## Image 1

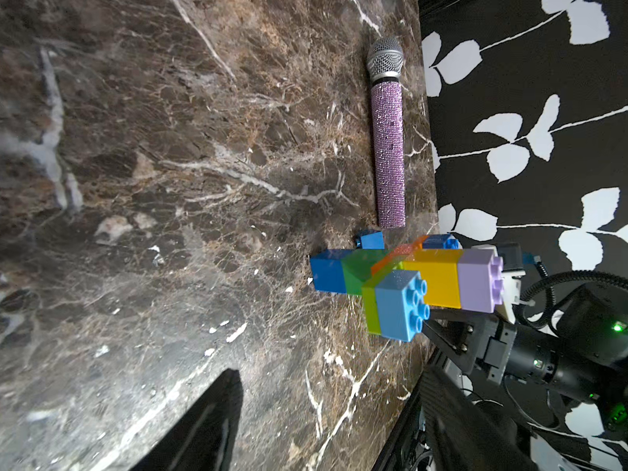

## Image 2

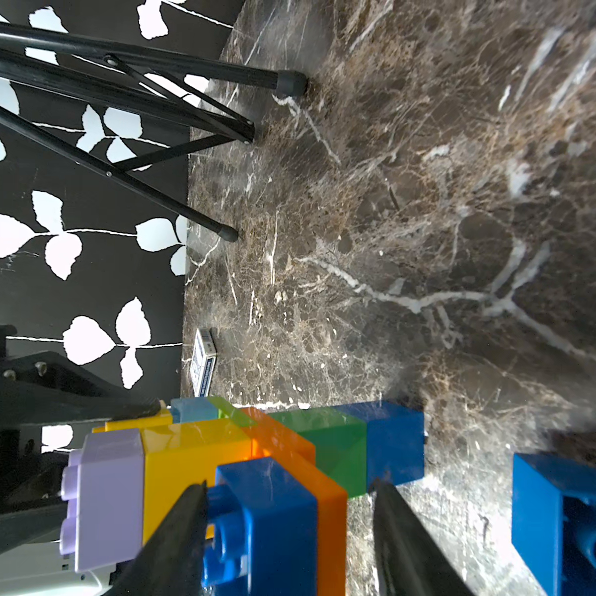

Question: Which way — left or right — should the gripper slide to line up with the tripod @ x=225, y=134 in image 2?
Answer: left

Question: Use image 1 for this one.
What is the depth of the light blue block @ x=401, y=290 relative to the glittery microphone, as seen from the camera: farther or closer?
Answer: closer

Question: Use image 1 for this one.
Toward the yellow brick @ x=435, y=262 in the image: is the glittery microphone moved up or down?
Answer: down

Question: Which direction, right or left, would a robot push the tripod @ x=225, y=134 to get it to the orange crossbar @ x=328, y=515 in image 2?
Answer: right

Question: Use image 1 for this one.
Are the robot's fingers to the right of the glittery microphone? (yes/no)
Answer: no

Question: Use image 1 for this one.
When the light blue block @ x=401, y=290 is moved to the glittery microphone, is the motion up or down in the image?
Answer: up

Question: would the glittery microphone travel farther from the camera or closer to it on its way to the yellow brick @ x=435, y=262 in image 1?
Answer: closer

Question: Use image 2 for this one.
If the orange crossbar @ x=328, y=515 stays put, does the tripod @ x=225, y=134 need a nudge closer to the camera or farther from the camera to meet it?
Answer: closer

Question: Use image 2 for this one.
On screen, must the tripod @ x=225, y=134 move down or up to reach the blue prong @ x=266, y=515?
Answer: down

